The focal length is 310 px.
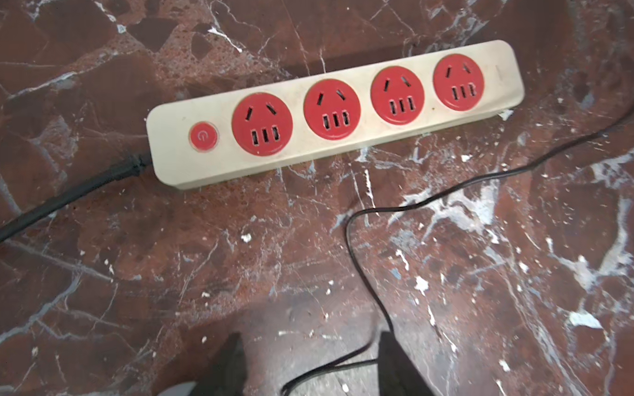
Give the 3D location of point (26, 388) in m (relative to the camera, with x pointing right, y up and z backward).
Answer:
(-0.172, -0.105, -0.189)

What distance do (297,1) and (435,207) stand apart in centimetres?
17.7

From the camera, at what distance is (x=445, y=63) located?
0.682ft

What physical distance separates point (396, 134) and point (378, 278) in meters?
0.094

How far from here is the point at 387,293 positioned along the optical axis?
0.227 meters

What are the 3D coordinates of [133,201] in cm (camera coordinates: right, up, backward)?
(-12.0, -0.2, -20.2)

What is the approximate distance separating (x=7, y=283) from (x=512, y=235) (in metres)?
0.341

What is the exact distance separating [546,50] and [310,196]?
23.0cm

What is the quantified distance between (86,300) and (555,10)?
0.409 m

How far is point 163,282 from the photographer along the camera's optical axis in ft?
0.667

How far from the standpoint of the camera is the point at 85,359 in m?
0.195

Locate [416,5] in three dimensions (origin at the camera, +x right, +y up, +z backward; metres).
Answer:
(0.079, 0.143, -0.240)

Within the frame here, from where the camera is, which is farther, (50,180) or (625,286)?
(625,286)

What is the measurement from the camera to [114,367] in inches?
7.77

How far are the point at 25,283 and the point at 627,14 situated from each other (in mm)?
501

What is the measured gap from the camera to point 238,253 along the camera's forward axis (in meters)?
0.212

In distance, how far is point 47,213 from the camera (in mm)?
178

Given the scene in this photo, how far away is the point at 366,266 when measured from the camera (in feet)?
0.740

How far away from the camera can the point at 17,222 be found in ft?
0.576

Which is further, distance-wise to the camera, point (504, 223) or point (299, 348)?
point (504, 223)

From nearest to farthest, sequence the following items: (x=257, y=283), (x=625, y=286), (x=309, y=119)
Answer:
(x=309, y=119) → (x=257, y=283) → (x=625, y=286)

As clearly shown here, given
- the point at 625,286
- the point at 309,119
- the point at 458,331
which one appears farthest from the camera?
the point at 625,286

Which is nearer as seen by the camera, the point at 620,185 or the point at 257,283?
the point at 257,283
